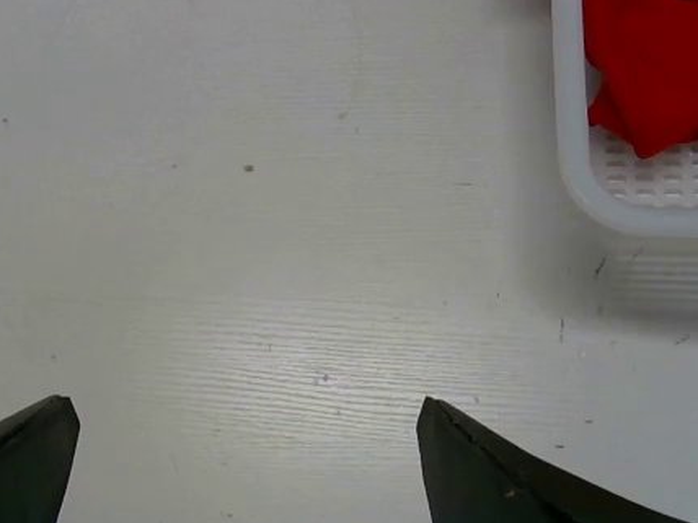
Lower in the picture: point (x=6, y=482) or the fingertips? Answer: point (x=6, y=482)
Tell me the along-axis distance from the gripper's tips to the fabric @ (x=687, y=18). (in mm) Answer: 286 millimetres
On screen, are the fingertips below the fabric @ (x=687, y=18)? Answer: yes
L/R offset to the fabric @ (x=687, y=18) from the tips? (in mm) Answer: right 238 millimetres
